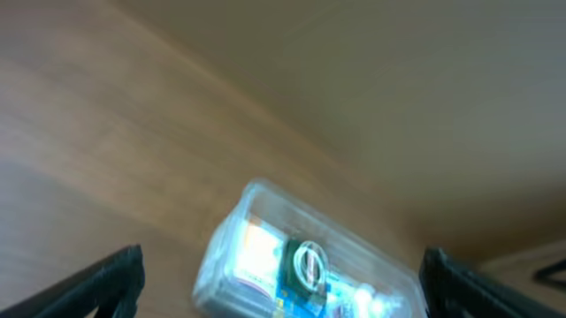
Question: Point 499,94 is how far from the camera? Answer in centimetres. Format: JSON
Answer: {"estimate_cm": 58.6}

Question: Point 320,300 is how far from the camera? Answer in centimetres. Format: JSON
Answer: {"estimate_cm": 35.5}

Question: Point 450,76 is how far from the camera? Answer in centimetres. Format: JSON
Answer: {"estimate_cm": 57.3}

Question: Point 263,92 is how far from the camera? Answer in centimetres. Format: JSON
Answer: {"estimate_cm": 63.4}

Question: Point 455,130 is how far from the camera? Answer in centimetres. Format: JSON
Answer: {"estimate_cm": 65.1}

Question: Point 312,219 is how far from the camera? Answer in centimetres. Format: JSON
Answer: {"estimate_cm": 37.2}

